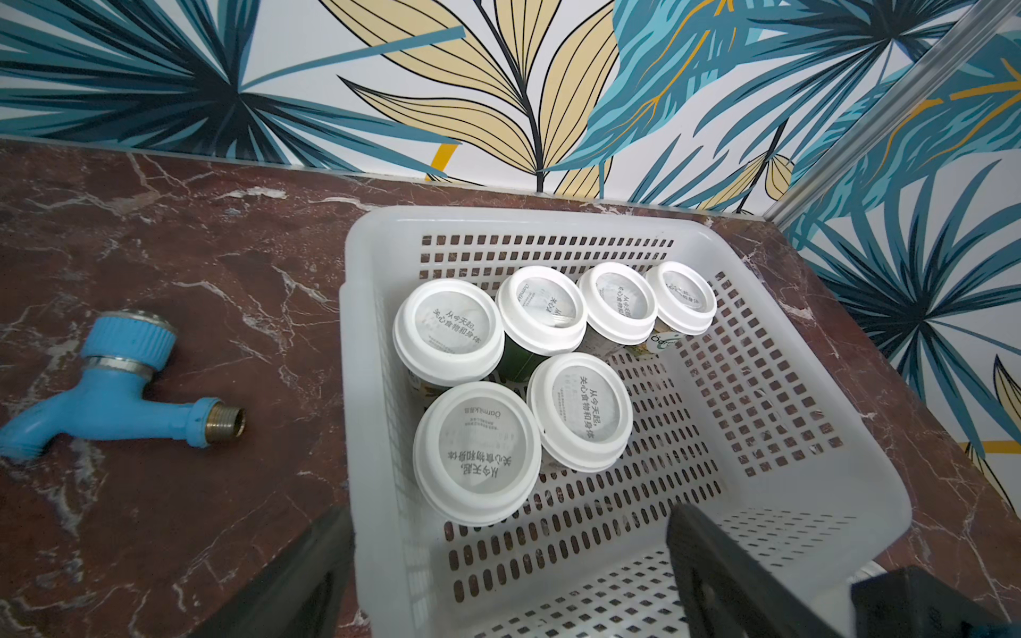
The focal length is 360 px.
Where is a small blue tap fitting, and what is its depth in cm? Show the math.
Location: (104, 410)
Edges: (113, 311), (122, 438)
Apparent size = sqrt((122 - 113)^2 + (438 - 311)^2) = 127 px
Actual size: about 7.1 cm
Distance from the camera = focal length * actual size / apparent size = 360 * 7.1 / 127 = 20.1 cm
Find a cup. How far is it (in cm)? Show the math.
Location: (476, 457)
Edges: (412, 454), (541, 454)
Apparent size = 541 - 412 = 129 px
Actual size: about 6.9 cm
Distance from the camera = focal length * actual size / apparent size = 360 * 6.9 / 129 = 19.3 cm
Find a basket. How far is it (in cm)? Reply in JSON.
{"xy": [753, 442], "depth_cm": 32.1}
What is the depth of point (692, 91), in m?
0.475
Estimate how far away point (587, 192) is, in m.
0.557
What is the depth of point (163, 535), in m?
0.198
